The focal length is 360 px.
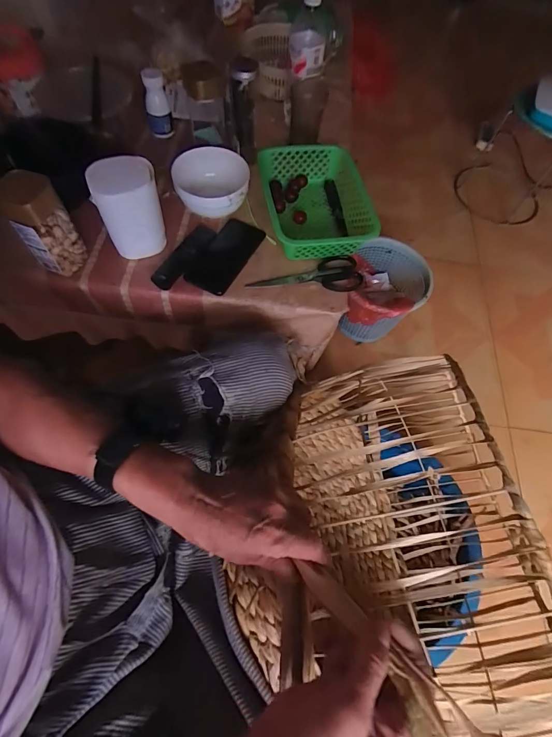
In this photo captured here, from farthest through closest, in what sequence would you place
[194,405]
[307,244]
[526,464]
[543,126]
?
[543,126] → [526,464] → [307,244] → [194,405]

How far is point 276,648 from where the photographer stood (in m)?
0.363

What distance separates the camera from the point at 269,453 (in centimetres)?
44.0

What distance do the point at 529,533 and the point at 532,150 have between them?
150.6cm

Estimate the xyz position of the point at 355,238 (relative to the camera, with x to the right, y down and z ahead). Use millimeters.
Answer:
(130, -212, 586)

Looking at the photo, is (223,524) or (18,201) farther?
(18,201)

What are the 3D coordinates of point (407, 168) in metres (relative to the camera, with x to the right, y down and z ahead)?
(0.518, -0.788, 1.415)

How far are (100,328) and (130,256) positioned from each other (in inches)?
7.04

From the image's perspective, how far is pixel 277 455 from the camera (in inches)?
17.11

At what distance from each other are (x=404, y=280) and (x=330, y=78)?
1.783ft

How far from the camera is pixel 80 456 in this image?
0.345 meters

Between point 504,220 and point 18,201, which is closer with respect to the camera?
point 18,201

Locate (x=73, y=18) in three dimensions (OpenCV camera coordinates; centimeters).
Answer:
(-47.6, -82.1, 84.2)

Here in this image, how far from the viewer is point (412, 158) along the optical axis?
1.459 meters

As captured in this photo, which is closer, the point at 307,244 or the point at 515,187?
the point at 307,244

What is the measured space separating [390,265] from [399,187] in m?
0.562

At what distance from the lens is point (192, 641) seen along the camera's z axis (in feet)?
1.403

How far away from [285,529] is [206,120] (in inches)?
33.58

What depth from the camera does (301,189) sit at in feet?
2.340

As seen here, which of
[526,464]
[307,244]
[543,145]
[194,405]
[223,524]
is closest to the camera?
[223,524]

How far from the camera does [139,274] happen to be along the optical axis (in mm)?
603

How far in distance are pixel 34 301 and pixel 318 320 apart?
1.694 feet

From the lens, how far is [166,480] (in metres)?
0.346
